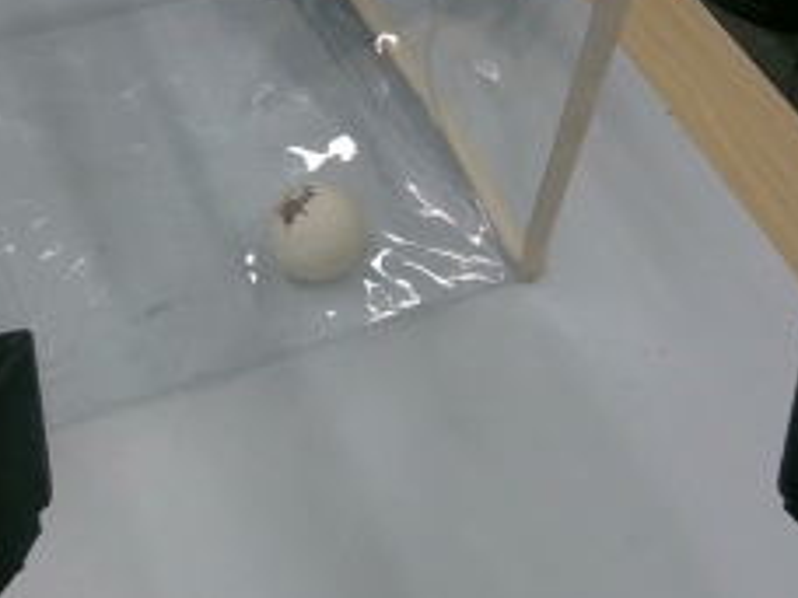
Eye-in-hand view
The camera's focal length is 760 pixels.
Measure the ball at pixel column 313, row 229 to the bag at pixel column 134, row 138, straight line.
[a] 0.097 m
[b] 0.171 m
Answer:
[a]
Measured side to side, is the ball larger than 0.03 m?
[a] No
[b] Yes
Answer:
[b]
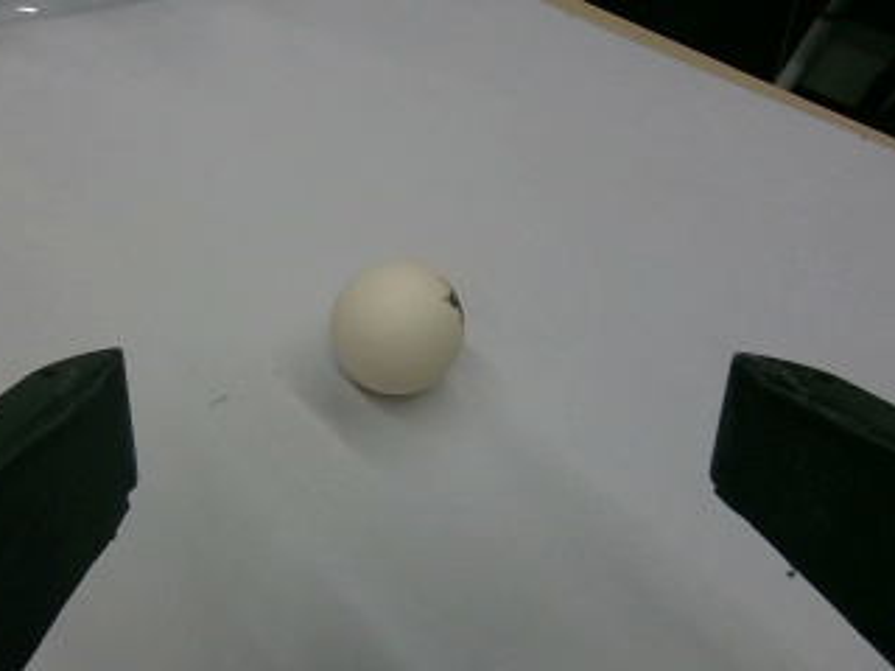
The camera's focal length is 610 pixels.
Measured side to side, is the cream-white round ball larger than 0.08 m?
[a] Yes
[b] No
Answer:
[b]
